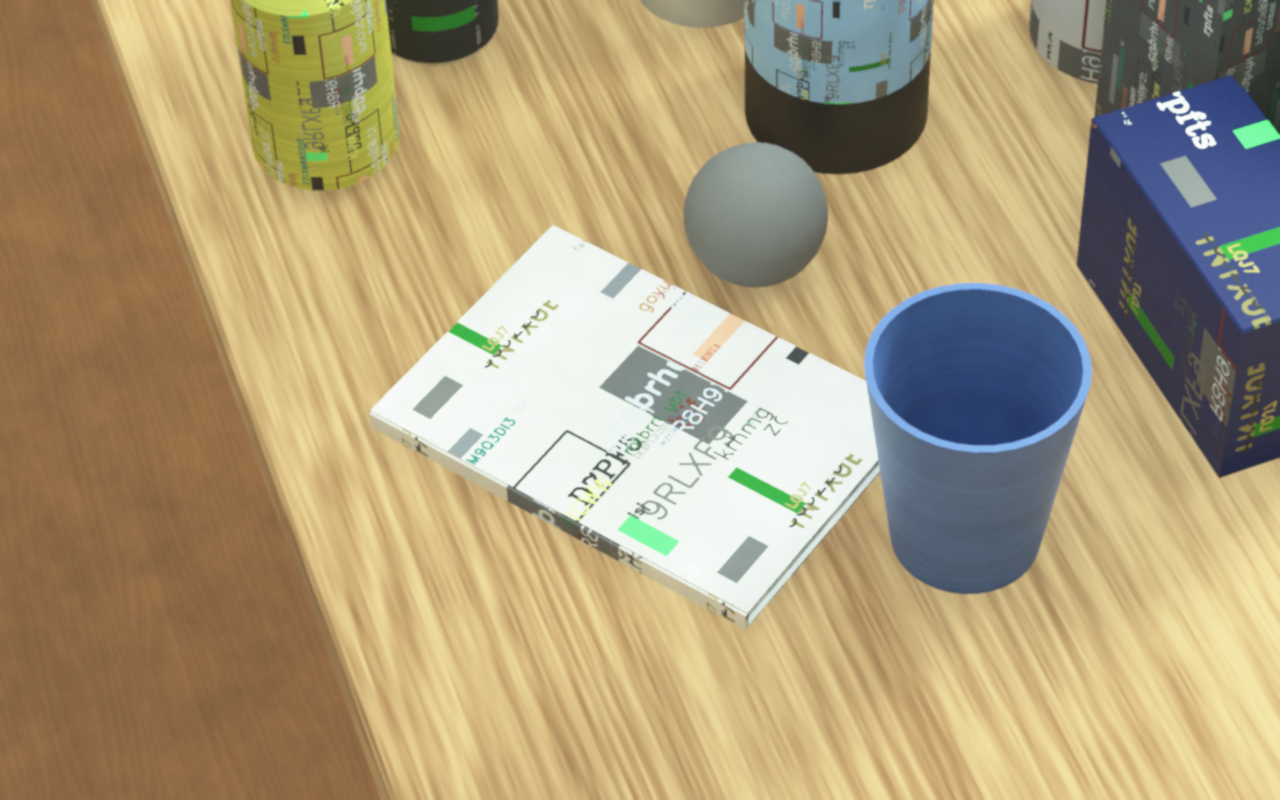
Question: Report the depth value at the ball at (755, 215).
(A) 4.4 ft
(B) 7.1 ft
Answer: (A) 4.4 ft

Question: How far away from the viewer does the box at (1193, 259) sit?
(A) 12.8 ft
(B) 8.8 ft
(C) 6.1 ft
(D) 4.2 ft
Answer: (D) 4.2 ft

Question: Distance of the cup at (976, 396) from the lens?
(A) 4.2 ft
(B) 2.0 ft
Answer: (A) 4.2 ft

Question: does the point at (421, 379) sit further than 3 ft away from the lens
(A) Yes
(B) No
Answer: (A) Yes

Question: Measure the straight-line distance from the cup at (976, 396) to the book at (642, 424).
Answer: 0.4 ft.

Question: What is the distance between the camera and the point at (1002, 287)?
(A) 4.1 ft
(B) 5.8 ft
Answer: (A) 4.1 ft

